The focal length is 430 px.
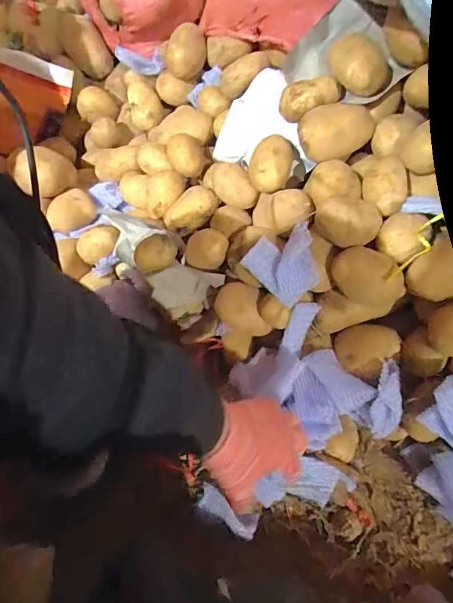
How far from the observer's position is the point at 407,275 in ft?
1.825

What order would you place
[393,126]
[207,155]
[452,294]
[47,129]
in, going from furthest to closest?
1. [47,129]
2. [207,155]
3. [393,126]
4. [452,294]

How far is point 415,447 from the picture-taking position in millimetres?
599

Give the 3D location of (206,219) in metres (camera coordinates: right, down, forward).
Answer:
(-0.032, -0.131, 0.686)

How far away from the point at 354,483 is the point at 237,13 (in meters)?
0.814

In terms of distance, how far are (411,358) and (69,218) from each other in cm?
61.4

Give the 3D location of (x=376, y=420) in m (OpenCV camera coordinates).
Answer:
(0.200, 0.159, 0.570)

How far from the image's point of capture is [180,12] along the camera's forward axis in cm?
75.4

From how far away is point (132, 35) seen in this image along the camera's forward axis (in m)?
0.786

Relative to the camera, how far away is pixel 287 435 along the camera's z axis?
1.553 ft

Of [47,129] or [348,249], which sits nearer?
[348,249]

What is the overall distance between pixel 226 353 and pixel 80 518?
294mm

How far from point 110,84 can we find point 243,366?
2.091ft

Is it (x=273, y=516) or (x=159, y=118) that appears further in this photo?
(x=159, y=118)

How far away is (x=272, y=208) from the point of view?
0.596 metres

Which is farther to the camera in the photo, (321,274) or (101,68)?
(101,68)

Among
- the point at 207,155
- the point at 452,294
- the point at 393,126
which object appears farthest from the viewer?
the point at 207,155

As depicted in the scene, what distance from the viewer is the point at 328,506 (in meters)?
0.569

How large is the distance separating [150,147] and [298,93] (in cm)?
27.9

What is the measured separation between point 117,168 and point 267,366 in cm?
45.9

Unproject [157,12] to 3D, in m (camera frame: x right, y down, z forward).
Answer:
(-0.120, -0.502, 0.744)

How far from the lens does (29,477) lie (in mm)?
478

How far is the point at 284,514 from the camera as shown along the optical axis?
57.2cm
